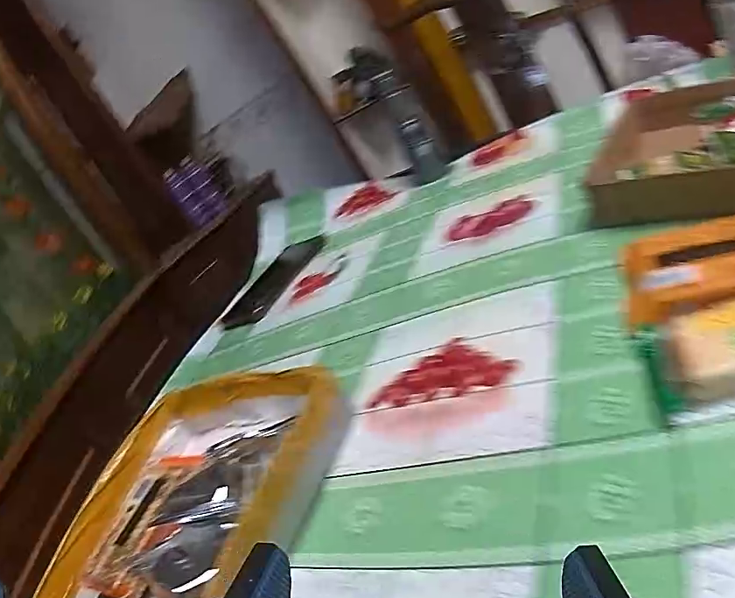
**I need the depth offset of the wooden cabinet seen at (75, 381) relative to the orange box seen at (696, 267), please.**
by 904 mm

**Can you see whether the spot at (177, 595) or the bottle seen at (731, 4) is farther from the camera?**
That's the bottle seen at (731, 4).

**Any idea how far the spot at (184, 171) is from the wooden cabinet seen at (75, 381)?**
My estimate is 747 mm.

